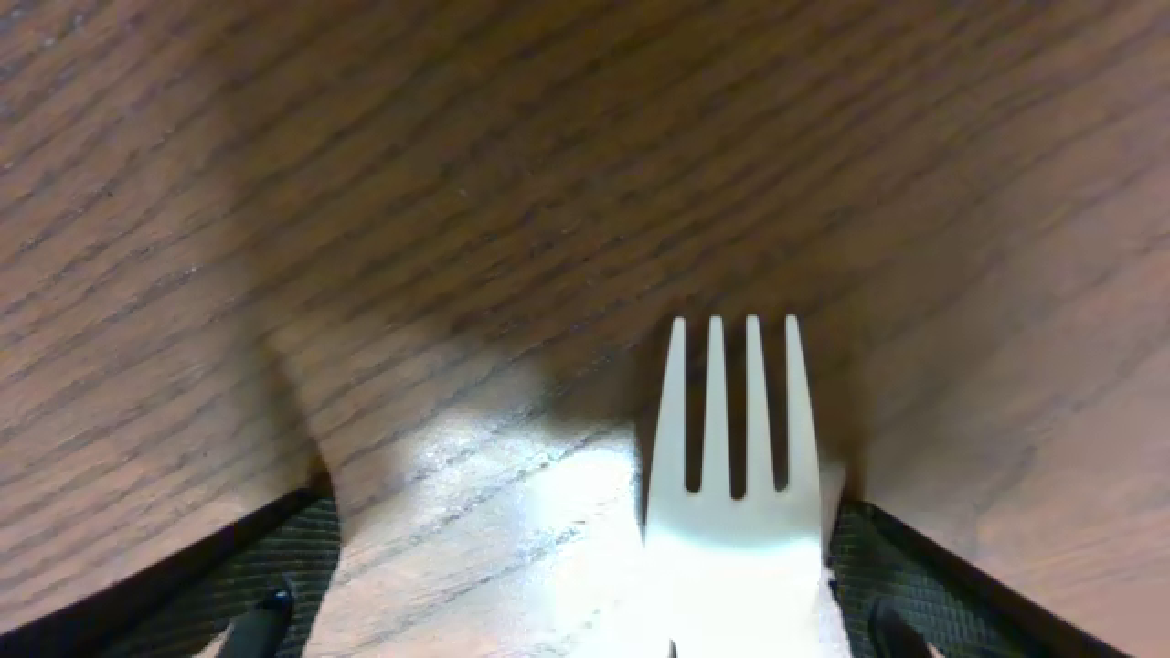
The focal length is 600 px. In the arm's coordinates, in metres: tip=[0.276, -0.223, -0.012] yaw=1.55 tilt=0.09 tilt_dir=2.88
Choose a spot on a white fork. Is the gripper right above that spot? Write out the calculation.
White fork: at (733, 549)
Going straight down, the gripper lands at: (578, 537)
Offset right in the picture ≈ 0.024 m
Offset up in the picture ≈ 0.001 m
Picture right, in the arm's axes = (cos(yaw), sin(yaw)) = (cos(1.55), sin(1.55)) = (0.021, 1.000)
Picture up, in the arm's axes = (-sin(yaw), cos(yaw)) = (-1.000, 0.021)
Move = offset right · picture right + offset up · picture up = 0.024 · (0.021, 1.000) + 0.001 · (-1.000, 0.021) = (0.000, 0.024) m
Target = tip + move = (0.276, -0.223) + (0.000, 0.024) = (0.276, -0.199) m
Distance to move = √(0.000² + 0.024²) = 0.024 m
Lined up (within 0.02 m)? 0.024 ≥ 0.02, so no
